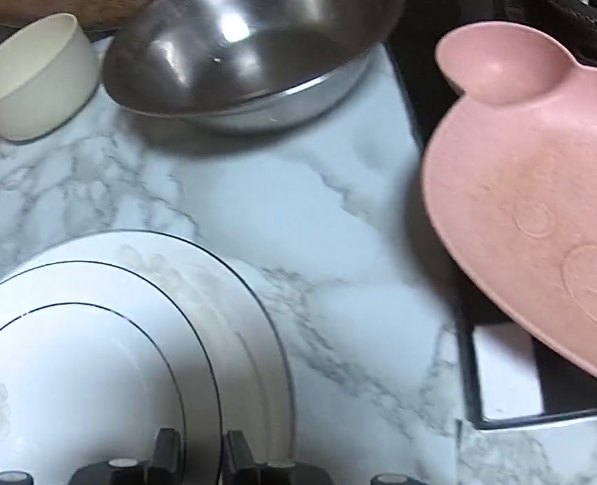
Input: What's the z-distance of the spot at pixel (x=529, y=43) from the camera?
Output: roughly 24.3 cm
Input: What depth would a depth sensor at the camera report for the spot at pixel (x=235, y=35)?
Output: roughly 35.8 cm
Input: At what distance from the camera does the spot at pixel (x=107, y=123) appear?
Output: roughly 35.2 cm
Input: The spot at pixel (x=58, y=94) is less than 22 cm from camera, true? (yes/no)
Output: no
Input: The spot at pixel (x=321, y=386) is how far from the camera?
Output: roughly 20.6 cm
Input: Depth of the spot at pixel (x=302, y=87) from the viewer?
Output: roughly 23.5 cm
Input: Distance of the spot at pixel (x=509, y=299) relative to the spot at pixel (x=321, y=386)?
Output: roughly 8.5 cm
